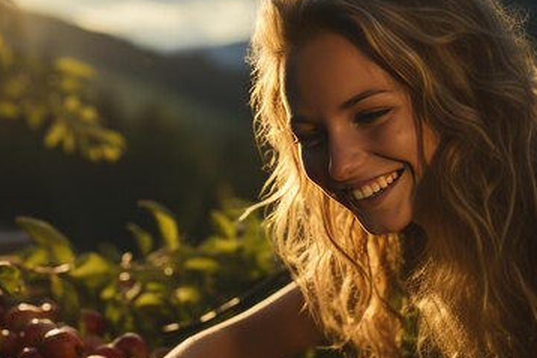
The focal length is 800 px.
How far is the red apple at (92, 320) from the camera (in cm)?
217.8
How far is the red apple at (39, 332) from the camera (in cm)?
181.4
